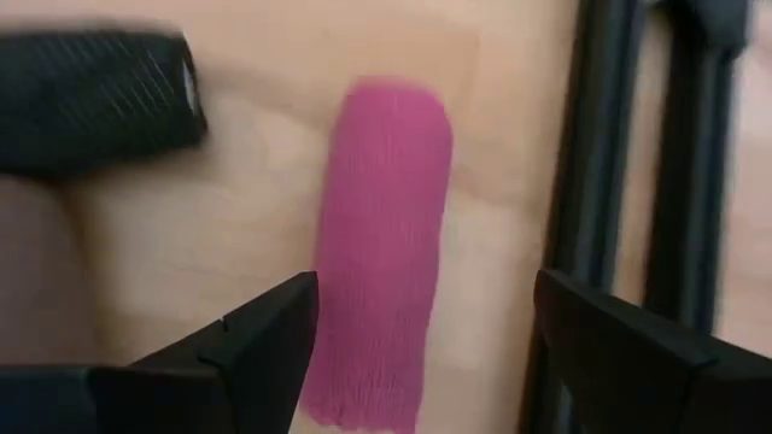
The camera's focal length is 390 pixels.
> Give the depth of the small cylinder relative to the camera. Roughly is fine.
12 centimeters
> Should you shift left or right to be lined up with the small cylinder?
left
